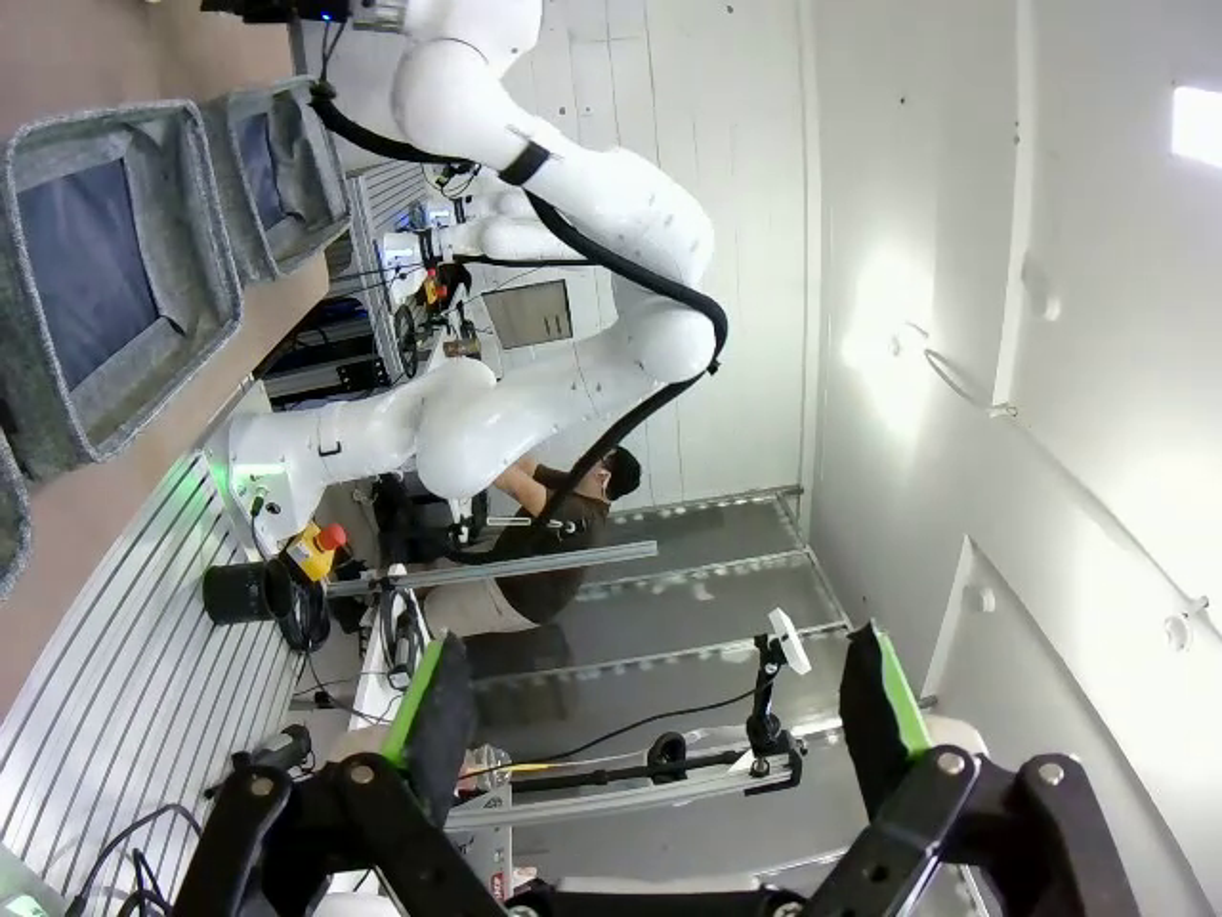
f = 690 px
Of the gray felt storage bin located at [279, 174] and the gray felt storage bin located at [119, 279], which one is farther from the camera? The gray felt storage bin located at [279, 174]
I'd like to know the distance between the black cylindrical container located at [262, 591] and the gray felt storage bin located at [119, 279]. 477 millimeters
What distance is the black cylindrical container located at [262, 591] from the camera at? 815 millimeters
